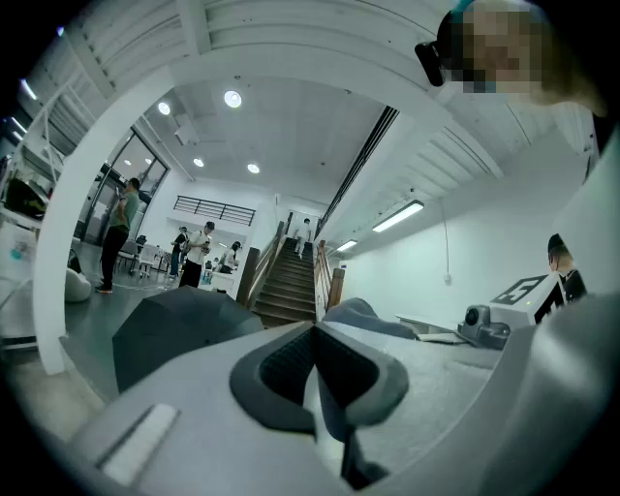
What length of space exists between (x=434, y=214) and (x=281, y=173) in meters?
6.364

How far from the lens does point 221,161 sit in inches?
229.15

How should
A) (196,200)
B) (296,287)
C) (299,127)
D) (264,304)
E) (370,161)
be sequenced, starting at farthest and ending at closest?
(196,200)
(299,127)
(296,287)
(264,304)
(370,161)

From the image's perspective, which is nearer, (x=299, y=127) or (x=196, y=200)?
(x=299, y=127)

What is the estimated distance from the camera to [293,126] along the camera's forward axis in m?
4.124

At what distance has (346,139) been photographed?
14.258 ft

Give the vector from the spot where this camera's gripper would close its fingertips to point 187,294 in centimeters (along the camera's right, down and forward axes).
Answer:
(-80.6, 23.1, 63.1)

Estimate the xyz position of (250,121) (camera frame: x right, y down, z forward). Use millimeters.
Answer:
(-2220, -4555, 3959)

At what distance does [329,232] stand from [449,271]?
9.341 feet

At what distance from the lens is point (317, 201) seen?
7.221 meters

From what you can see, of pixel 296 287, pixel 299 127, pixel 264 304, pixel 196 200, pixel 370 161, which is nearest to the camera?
pixel 370 161

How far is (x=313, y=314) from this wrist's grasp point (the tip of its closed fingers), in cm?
280.9

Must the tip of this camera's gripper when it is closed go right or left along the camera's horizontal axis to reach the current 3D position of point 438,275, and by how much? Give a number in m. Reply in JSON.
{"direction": "right", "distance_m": 1.824}

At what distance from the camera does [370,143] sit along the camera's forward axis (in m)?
2.262

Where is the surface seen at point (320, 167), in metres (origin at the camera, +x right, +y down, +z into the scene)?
(0.291, -3.532, 5.728)

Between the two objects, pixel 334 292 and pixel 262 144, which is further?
pixel 262 144

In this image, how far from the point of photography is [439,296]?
1644 millimetres

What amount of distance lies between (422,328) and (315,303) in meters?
2.021

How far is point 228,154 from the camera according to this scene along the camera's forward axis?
5.449 meters

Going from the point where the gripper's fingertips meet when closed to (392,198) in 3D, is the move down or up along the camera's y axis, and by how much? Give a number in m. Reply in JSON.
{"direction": "up", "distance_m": 0.946}

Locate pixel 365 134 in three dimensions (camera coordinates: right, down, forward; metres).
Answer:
(1.746, -3.879, 3.989)

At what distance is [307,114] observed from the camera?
12.050ft

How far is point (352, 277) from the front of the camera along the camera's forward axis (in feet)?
15.043

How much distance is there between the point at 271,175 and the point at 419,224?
6.549 m

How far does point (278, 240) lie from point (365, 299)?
2957 mm

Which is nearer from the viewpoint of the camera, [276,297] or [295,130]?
[276,297]

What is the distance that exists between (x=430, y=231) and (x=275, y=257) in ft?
12.523
